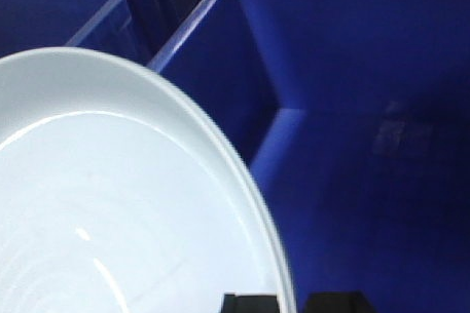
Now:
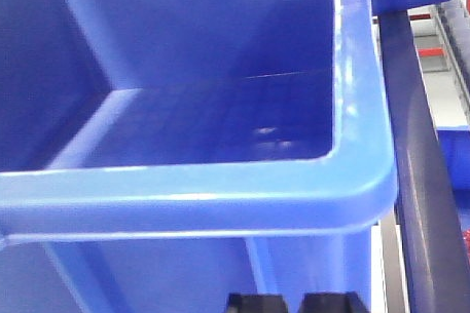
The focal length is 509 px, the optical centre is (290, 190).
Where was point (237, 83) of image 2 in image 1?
[404, 123]
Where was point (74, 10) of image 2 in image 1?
[257, 38]
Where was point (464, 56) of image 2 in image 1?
out of view
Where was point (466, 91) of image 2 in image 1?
out of view
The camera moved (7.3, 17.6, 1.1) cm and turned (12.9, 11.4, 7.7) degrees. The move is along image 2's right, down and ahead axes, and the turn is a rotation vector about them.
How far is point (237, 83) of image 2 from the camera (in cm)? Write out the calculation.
Same point in image 1: (404, 123)
Lens distortion: small
With the camera's turn undone = (404, 123) rotated by (-12.9, -11.4, -7.7) degrees = (298, 231)
Parallax in y = 231 − 83 = 148 px
Pixels from centre = 231 − 190 = 41 px
Depth = (focal length × move down − pixels from centre × move ahead) ÷ parallax = (509 × 17.6 − 41 × 1.1) ÷ 148 = (8958.4 − 45.1) ÷ 148 = 8913.3 ÷ 148 = 60.2 cm
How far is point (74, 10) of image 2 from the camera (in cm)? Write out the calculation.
Same point in image 1: (257, 38)
Lens distortion: small
With the camera's turn undone = (257, 38) rotated by (-12.9, -11.4, -7.7) degrees = (143, 166)
Parallax in y = 166 − 10 = 156 px
Pixels from centre = 166 − 190 = -24 px
Depth = (focal length × move down − pixels from centre × move ahead) ÷ parallax = (509 × 17.6 − (-24) × 1.1) ÷ 156 = (8958.4 − (-26.4)) ÷ 156 = 8984.8 ÷ 156 = 57.6 cm
